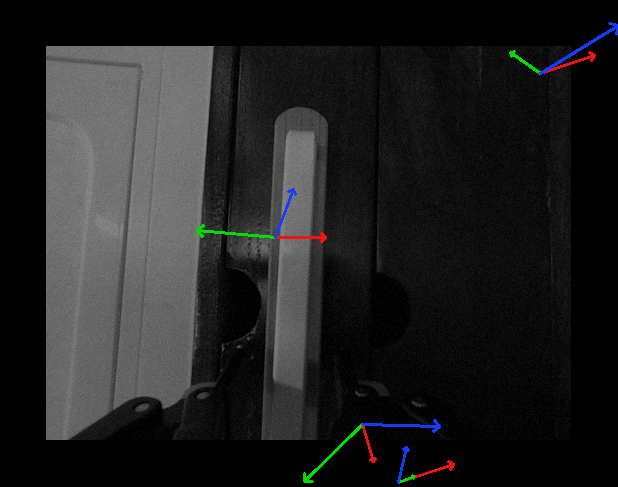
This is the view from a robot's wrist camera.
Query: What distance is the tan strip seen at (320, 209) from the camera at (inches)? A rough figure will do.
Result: 6
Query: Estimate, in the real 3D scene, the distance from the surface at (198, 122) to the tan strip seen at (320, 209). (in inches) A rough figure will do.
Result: 3
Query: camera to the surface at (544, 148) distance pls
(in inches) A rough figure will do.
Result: 7
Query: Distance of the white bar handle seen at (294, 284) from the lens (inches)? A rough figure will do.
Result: 5
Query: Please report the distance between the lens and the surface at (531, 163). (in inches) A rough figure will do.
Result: 7
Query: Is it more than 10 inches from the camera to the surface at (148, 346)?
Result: no
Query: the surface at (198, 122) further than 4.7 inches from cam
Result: yes
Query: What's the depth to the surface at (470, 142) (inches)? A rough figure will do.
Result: 7
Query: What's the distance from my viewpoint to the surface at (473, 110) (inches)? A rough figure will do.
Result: 7
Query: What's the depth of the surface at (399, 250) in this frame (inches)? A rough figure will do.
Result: 7
